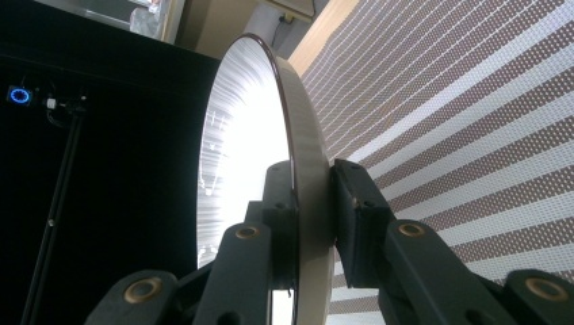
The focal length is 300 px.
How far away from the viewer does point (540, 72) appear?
162mm

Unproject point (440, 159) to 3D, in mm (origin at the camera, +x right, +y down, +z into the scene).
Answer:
(109, -2, 208)

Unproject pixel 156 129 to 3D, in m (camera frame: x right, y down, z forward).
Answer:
(-0.638, -0.162, 1.440)

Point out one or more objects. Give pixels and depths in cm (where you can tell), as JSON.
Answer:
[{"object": "plate", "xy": [244, 142]}, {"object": "placemat", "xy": [459, 102], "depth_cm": 20.0}]

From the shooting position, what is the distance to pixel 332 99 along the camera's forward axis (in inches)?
13.02

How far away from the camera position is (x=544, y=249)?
0.497 feet

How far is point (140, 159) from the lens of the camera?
54.42 inches

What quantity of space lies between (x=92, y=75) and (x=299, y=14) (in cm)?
102.4

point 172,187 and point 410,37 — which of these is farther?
point 172,187

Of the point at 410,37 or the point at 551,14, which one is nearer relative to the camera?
the point at 551,14

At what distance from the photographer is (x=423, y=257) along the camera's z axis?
2.37 inches

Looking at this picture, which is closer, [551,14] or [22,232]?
[551,14]

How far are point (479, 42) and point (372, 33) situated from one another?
11.1 centimetres

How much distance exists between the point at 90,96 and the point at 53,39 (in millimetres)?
251

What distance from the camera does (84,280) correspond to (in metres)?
1.16

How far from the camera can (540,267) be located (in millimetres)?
152

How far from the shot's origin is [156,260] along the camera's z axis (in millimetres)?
1305

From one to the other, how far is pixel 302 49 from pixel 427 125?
239mm
